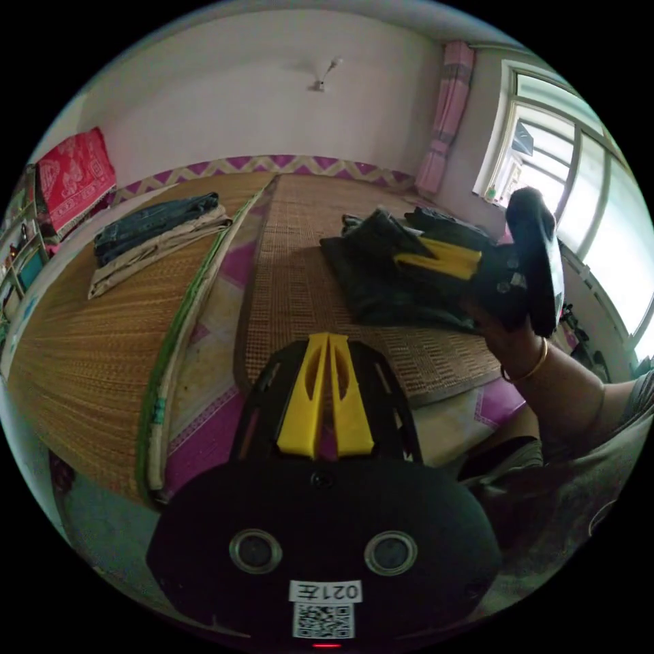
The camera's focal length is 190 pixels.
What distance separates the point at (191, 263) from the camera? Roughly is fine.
34 cm
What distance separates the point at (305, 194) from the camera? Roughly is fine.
86 cm
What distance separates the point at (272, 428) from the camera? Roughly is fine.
7 cm
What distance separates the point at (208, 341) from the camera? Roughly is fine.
24 cm
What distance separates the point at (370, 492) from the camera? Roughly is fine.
4 cm
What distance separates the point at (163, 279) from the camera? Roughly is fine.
29 cm
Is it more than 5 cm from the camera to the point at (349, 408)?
Yep
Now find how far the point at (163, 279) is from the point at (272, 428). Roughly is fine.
42 cm
